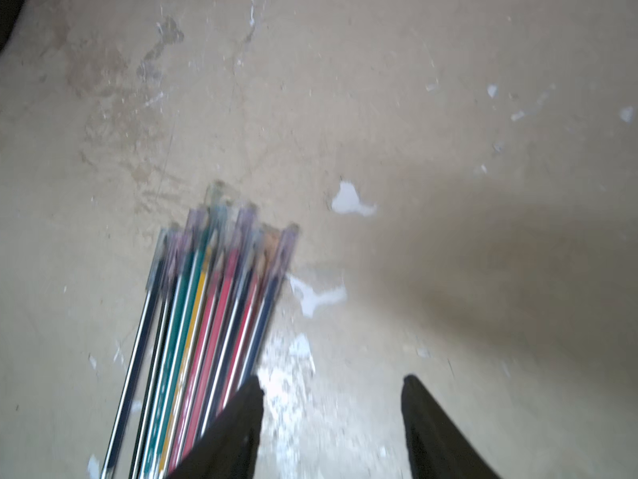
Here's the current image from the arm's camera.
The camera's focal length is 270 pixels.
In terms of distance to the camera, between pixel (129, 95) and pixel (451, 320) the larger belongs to pixel (129, 95).
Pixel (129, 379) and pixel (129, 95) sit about 0.227 m from each other.
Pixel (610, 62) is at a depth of 0.149 m.
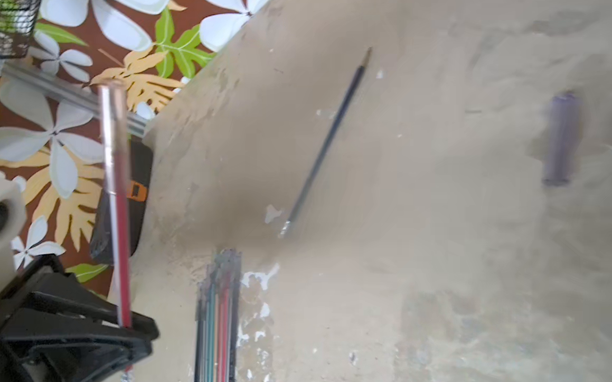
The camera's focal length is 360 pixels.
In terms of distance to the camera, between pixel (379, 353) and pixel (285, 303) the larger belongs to pixel (285, 303).
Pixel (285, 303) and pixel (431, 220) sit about 0.149 m from each other.
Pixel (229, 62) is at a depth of 0.590 m.
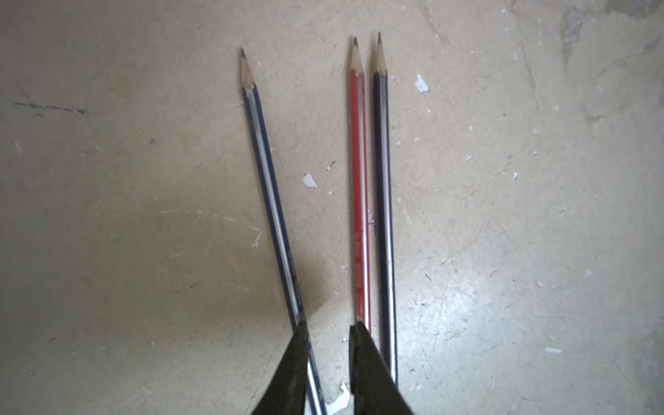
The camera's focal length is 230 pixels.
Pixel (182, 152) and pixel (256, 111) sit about 0.039 m from each other.
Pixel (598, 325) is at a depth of 0.128 m.
